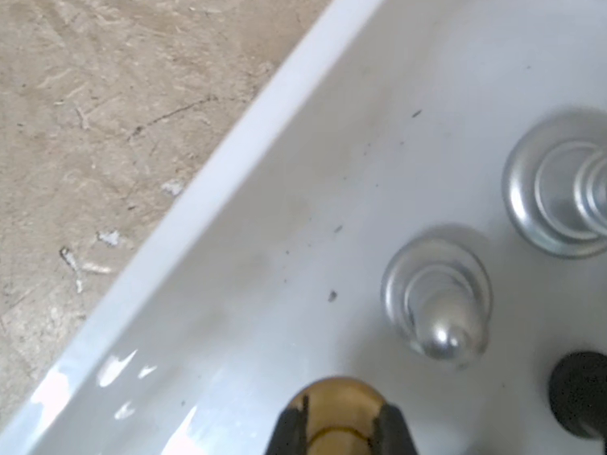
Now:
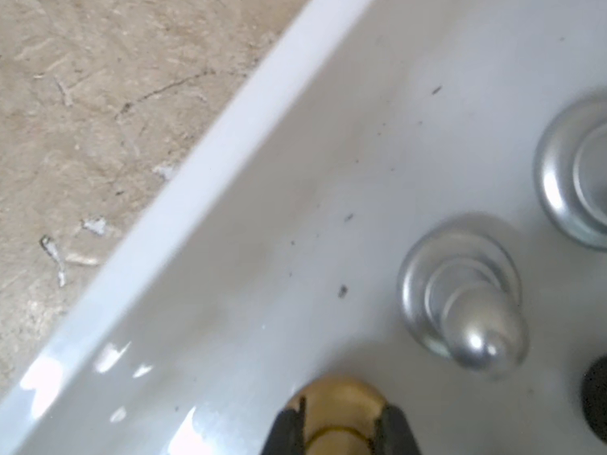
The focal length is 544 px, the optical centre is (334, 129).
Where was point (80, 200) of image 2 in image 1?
[95, 214]
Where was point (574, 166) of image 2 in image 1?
[535, 181]
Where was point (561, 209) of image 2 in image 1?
[525, 220]
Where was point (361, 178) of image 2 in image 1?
[349, 194]
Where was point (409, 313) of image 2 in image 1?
[391, 314]
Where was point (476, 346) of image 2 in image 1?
[442, 340]
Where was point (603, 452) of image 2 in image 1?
[568, 441]
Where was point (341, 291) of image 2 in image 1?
[331, 295]
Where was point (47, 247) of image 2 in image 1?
[65, 257]
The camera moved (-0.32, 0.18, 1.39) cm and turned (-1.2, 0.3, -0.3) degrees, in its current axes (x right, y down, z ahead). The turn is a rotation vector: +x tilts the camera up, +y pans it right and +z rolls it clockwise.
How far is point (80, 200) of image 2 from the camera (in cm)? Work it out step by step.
In image 1: (95, 214)
Lens distortion: small
Corrected for the turn = (95, 214) rotated by (1.2, -0.3, 0.3) degrees = (92, 201)
Parallax in x = 92 - 80 = 12 px
Pixels from centre = 92 - 334 = -242 px
Depth = (focal length × move right - pixels from centre × move ahead) / parallax = (544 × (-0.32) - (-242) × 1.39) / 12 = (-174.08 - (-336.38)) / 12 = 162.3 / 12 = 13.5 cm
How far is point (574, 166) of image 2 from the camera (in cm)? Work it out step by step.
In image 1: (535, 181)
Lens distortion: small
Corrected for the turn = (535, 181) rotated by (1.2, -0.3, 0.3) degrees = (531, 170)
Parallax in x = 531 - 574 = -43 px
Pixels from centre = 531 - 334 = 197 px
Depth = (focal length × move right - pixels from centre × move ahead) / parallax = (544 × (-0.32) - 197 × 1.39) / (-43) = (-174.08 - 273.83) / (-43) = -447.91 / (-43) = 10.4 cm
